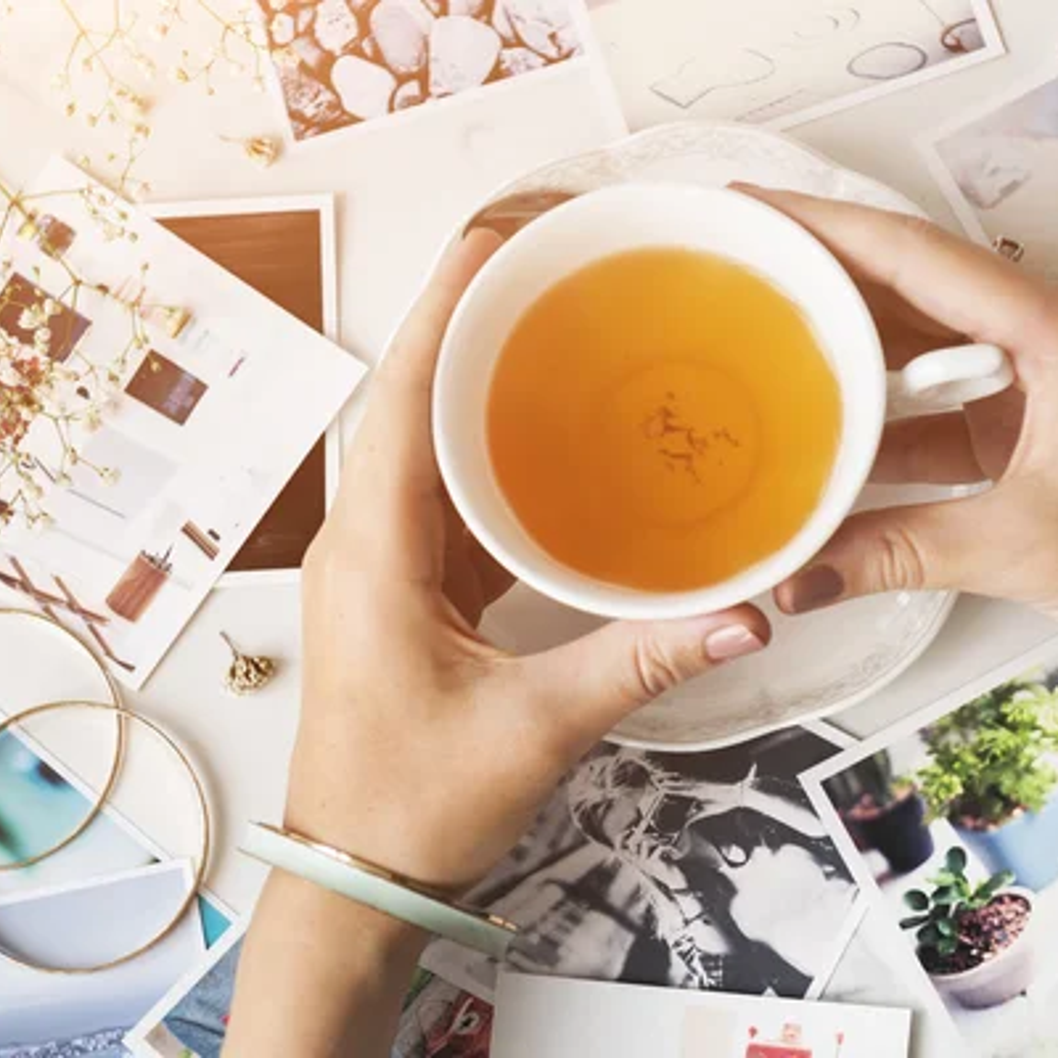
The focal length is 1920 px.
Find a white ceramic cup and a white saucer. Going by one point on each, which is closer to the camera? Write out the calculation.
White ceramic cup: at (739, 247), depth ≈ 41.7 cm
White saucer: at (800, 644), depth ≈ 47.5 cm
Compare the depths: 41.7 < 47.5
Closer: white ceramic cup
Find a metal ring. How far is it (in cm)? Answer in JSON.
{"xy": [199, 863], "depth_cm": 48.9}
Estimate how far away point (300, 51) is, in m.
0.503
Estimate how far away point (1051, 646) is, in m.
0.492
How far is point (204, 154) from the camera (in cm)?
50.0
